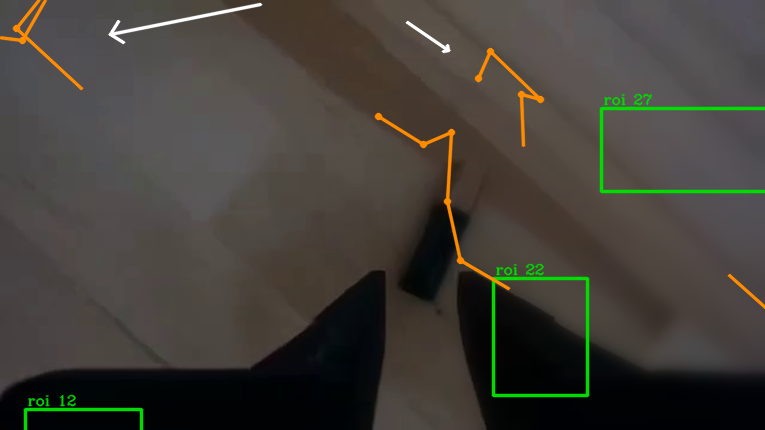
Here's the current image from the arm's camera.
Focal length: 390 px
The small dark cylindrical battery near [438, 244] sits 25 mm from the gripper's fingertips.
